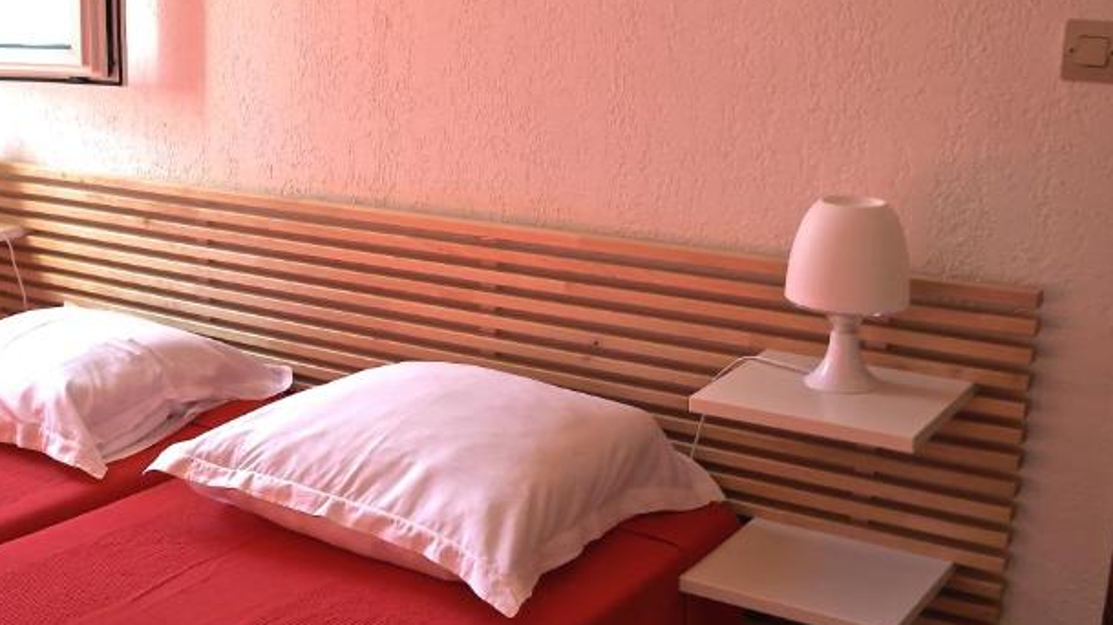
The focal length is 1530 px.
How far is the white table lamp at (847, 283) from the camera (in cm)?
221.9
